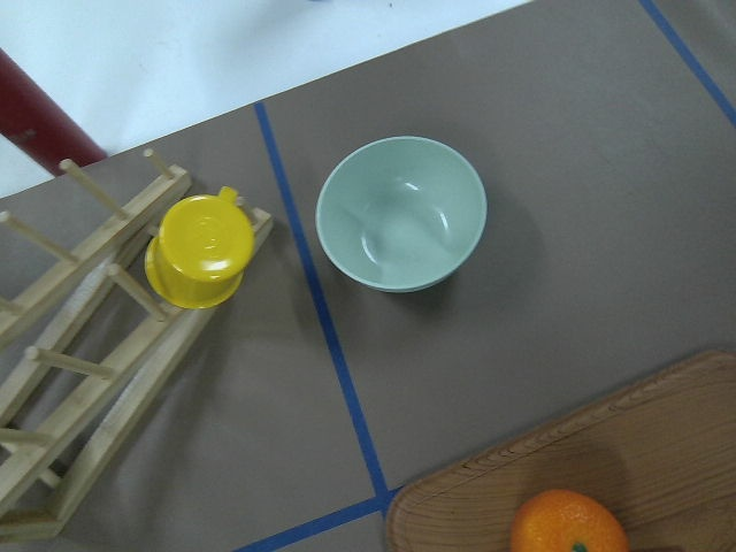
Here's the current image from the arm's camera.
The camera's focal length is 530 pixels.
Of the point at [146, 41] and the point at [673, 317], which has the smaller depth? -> the point at [673, 317]
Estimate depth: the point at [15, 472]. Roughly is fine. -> 354 millimetres
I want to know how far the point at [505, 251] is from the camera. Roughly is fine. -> 458 millimetres
